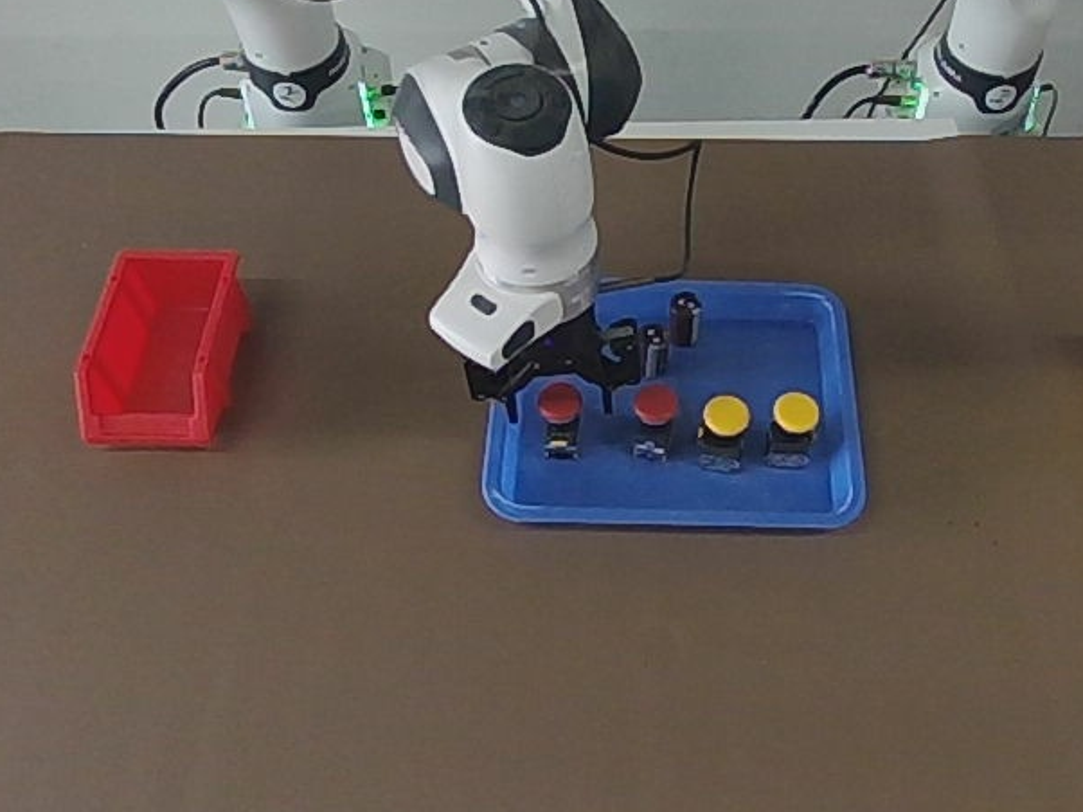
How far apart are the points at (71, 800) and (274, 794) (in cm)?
15.1
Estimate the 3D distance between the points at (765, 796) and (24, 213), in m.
0.94
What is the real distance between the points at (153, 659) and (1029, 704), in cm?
70.3
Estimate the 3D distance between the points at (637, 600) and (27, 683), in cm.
48.9
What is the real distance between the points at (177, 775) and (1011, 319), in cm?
84.6
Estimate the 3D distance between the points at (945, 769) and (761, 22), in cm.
137.2
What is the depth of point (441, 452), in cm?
100.3
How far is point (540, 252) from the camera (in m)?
0.74
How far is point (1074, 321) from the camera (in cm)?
110.2
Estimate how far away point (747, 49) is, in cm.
194.1
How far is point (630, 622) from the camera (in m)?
0.92
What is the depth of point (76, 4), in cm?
181.1
